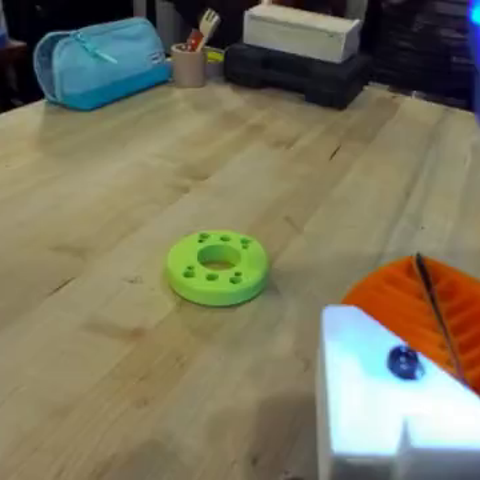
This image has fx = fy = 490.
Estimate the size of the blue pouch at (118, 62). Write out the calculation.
Real span ≈ 20.3 cm
Edges: (37, 77), (163, 54)
Span in the image = √((163 − 37)² + (77 − 54)²) = 128 px
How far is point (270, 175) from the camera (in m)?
0.61
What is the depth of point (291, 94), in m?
0.87
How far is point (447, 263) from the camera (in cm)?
50.4
